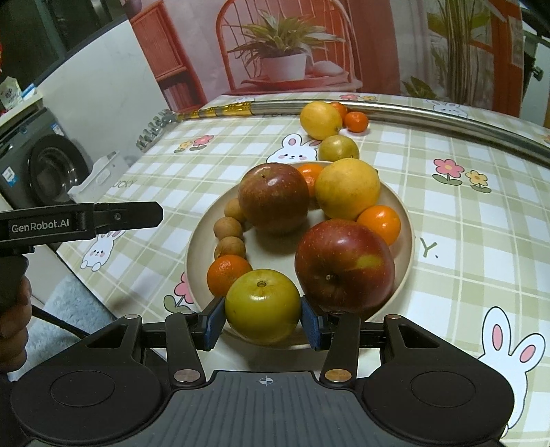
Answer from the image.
1. Give me the range from the camera to the spot at pixel [355, 161]. Measure in centimeters. Tell me briefly.
Roughly 20.5 cm from the viewpoint.
2. Give me the range from the camera to the spot at pixel [107, 156]. Measure in centimeters. Tell me briefly.
Roughly 116.9 cm from the viewpoint.
3. Give me the range from the camera to the spot at pixel [304, 212]. Measure in centimeters. Tell me briefly.
Roughly 21.5 cm from the viewpoint.
4. Give me the range from the camera to the spot at pixel [259, 214]. Measure in centimeters. Tell me briefly.
Roughly 21.0 cm from the viewpoint.
5. Give me the range from the camera to the spot at pixel [143, 301]. Measure in centimeters. Tell me briefly.
Roughly 24.4 cm from the viewpoint.
6. Give me the range from the camera to the spot at pixel [399, 138]. Measure in centimeters. Tell me briefly.
Roughly 30.5 cm from the viewpoint.
7. How much distance separates the camera from the spot at pixel [220, 360] in centimeters? Tell me briefly.
That's 18.3 cm.
